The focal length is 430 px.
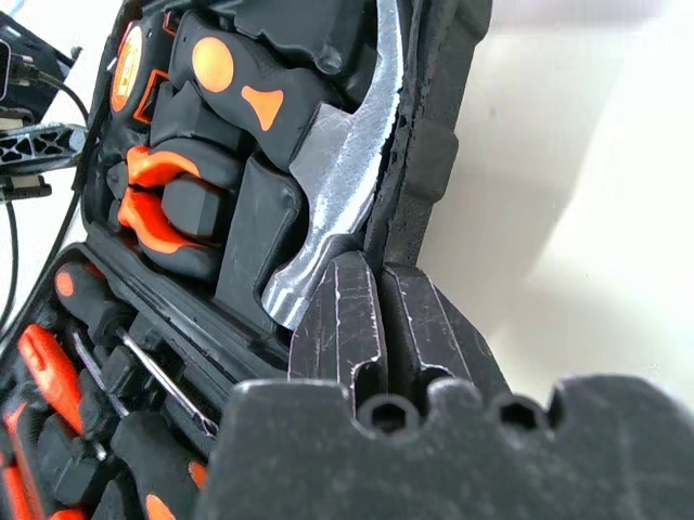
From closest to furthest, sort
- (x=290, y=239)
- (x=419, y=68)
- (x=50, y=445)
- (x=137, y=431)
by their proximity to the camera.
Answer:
(x=419, y=68)
(x=290, y=239)
(x=137, y=431)
(x=50, y=445)

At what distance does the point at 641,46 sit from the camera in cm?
12.9

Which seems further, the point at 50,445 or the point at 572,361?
the point at 50,445

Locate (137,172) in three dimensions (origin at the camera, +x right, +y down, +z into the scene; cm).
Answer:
(-9.3, -3.8, 19.4)

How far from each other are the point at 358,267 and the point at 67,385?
0.553 feet

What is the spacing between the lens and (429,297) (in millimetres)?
80

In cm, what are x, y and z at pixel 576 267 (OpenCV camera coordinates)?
(6.4, 0.3, 11.9)

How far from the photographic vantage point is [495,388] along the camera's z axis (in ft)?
0.198

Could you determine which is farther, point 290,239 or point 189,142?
point 189,142

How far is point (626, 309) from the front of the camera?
109mm

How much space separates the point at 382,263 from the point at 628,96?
3.66 inches

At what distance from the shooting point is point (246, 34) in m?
0.145

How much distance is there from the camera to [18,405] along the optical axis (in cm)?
22.0

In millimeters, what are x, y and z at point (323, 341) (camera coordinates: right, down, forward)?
(-3, 13, 67)

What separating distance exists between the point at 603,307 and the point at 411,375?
7.6cm

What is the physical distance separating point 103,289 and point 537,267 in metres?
0.185

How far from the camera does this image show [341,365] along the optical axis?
0.061 metres

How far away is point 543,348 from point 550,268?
2.3 cm

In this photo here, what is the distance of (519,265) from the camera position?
127 millimetres

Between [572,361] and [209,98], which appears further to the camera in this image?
[209,98]

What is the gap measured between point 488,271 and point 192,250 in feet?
0.330

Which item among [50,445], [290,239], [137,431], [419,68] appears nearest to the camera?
[419,68]

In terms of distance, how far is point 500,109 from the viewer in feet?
0.488
